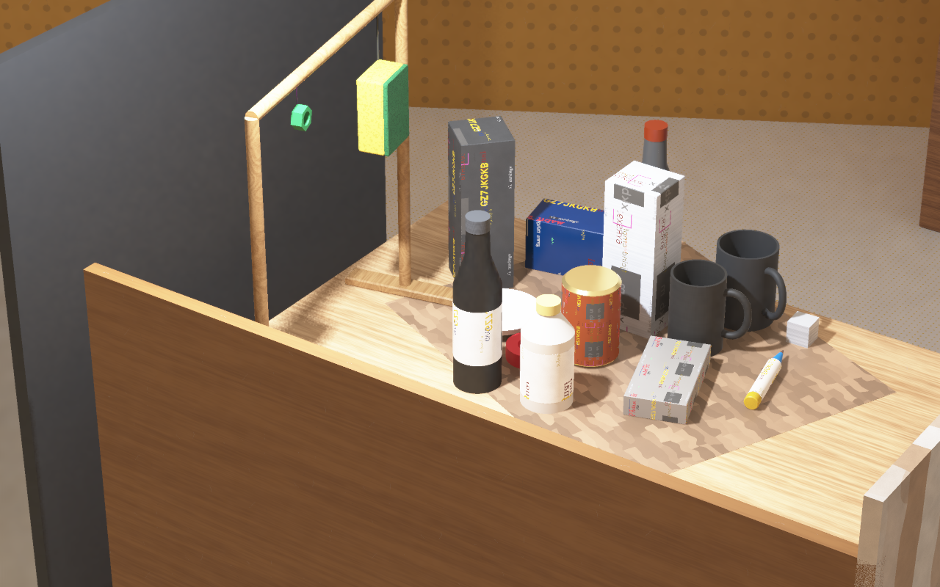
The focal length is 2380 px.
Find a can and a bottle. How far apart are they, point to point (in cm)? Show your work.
Can: at (593, 313), depth ≈ 291.8 cm
Bottle: at (547, 358), depth ≈ 283.2 cm
Gap in the image plane ≈ 7.9 cm
Depth gap = 291.8 − 283.2 = 8.6 cm
Distance = √(gap in the image plane² + depth gap²) = √(7.9² + 8.6²) = 11.7 cm
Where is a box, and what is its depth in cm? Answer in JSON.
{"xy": [482, 188], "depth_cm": 304.9}
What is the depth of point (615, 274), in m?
2.943
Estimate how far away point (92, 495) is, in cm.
306.3
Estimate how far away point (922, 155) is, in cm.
551.4
